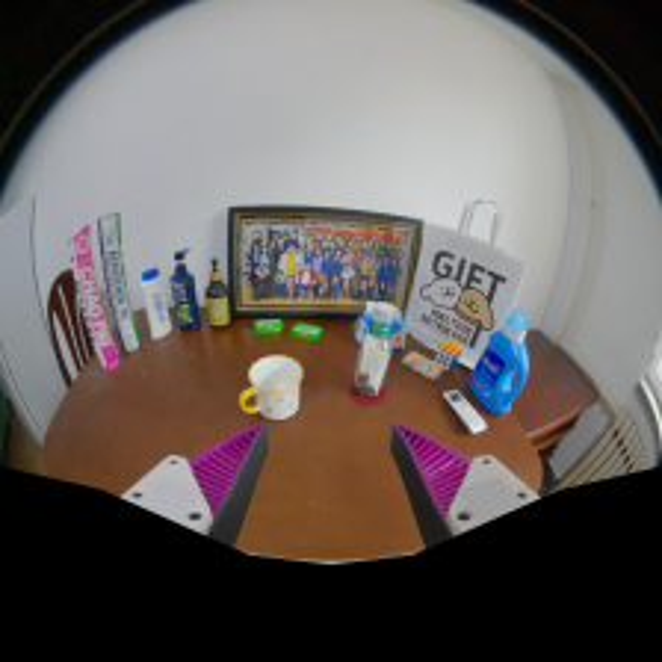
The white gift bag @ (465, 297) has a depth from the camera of 61.1 cm.
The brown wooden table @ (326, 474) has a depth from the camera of 37.7 cm.
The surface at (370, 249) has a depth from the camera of 77.4 cm.
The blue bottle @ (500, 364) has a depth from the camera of 48.3 cm.
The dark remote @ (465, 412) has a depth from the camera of 49.0 cm.
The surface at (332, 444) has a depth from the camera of 43.1 cm.
